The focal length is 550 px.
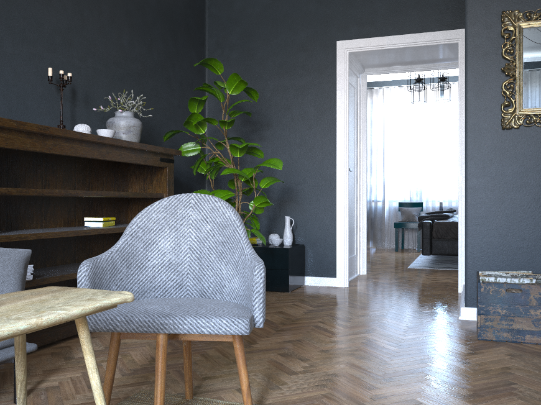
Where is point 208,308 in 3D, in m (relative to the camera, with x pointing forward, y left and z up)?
(1.87, 0.21, -0.36)

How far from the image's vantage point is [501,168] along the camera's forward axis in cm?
359

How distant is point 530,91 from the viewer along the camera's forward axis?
351 cm

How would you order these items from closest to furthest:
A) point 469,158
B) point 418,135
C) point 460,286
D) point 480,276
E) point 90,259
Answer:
point 90,259 → point 480,276 → point 469,158 → point 460,286 → point 418,135

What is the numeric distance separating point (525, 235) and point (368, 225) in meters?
6.04

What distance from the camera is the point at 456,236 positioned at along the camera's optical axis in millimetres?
6508

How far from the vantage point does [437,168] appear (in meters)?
9.18

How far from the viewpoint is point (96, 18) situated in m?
3.97

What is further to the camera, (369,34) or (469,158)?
(369,34)

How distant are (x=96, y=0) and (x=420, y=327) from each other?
3.17m

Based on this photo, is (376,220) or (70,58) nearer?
(70,58)

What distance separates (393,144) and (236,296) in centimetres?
784

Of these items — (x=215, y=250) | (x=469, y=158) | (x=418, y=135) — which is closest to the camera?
(x=215, y=250)

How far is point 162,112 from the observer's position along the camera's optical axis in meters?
4.82

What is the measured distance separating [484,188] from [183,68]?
2.95 m

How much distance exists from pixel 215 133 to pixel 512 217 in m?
3.02

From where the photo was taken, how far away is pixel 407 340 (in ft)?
10.1

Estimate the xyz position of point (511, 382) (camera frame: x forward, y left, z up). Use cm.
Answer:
(236, -104, -78)

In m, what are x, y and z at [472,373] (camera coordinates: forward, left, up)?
(2.49, -0.92, -0.78)

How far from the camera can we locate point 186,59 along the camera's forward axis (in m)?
5.22

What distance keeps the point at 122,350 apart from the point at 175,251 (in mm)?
1036

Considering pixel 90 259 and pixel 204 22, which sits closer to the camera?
pixel 90 259

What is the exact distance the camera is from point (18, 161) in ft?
10.6
